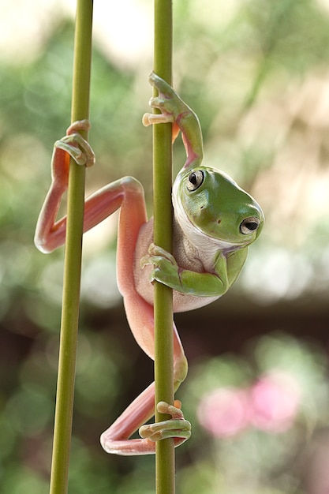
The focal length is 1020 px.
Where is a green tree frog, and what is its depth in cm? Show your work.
Pixel: (145, 263)
Endpoints: (151, 452), (161, 80)
Size in the image = √((161 - 151)² + (452 - 80)²) = 372 px
True size ≈ 10.0 cm
Distance = focal length × true size / size in the image = 1020 × 10.0 / 372 = 27.4 cm
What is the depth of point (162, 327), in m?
0.249
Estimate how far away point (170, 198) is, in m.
0.259
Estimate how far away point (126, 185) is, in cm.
29.4
